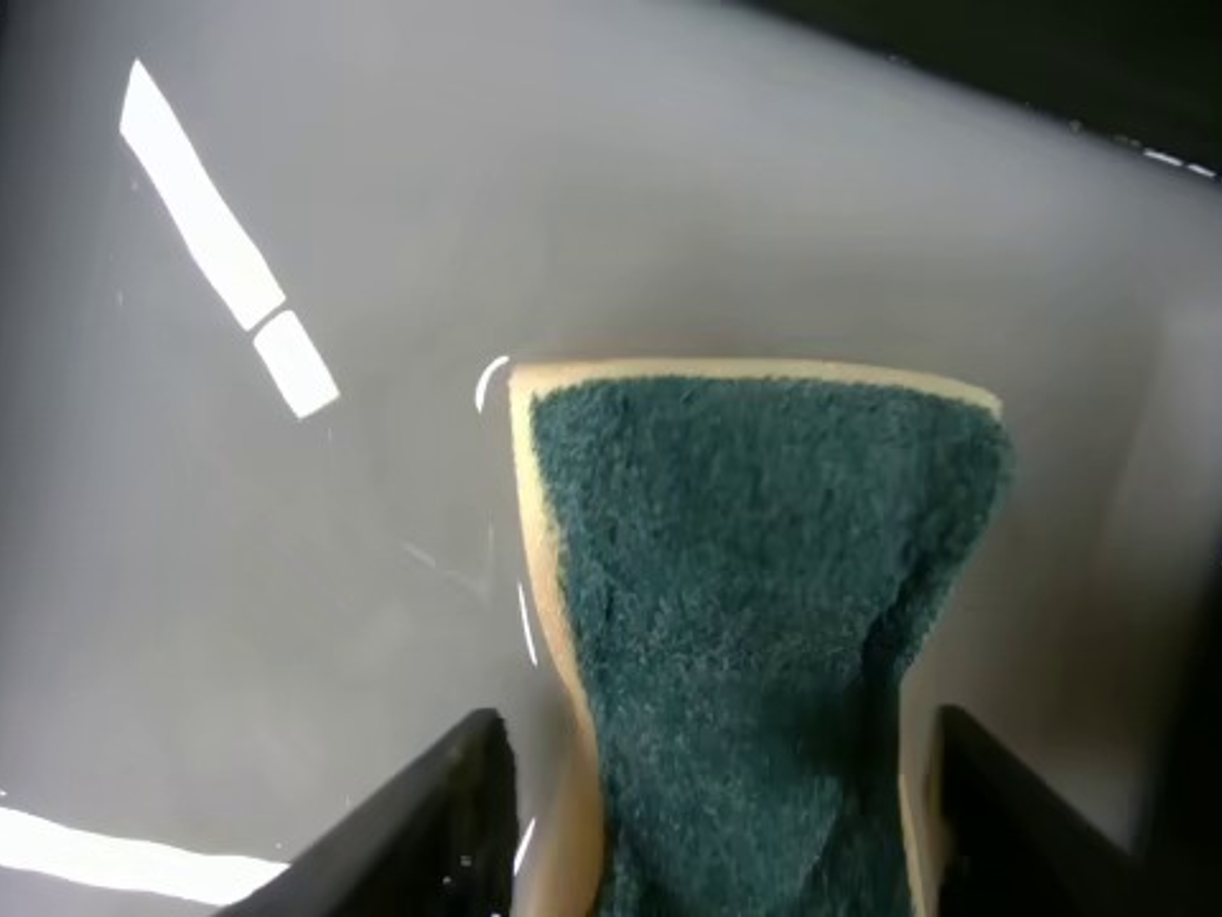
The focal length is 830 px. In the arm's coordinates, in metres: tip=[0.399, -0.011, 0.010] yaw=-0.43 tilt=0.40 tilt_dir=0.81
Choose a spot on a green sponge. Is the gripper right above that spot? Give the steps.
Green sponge: at (767, 500)
Going straight down, the gripper lands at: (696, 696)
Offset right in the image ≈ 0.003 m
Offset up in the image ≈ 0.031 m
Image right, in the arm's axes = (cos(yaw), sin(yaw)) = (cos(-0.43), sin(-0.43)) = (0.909, -0.417)
Image up, in the arm's axes = (-sin(yaw), cos(yaw)) = (0.417, 0.909)
Move = offset right × image right + offset up × image up = 0.003 × (0.909, -0.417) + 0.031 × (0.417, 0.909) = (0.016, 0.027) m
New position = tip + move = (0.399, -0.011) + (0.016, 0.027) = (0.415, 0.016) m
Length of the move = √(0.016² + 0.027²) = 0.031 m
Lined up (within 0.02 m)? 0.031 ≥ 0.02, so no
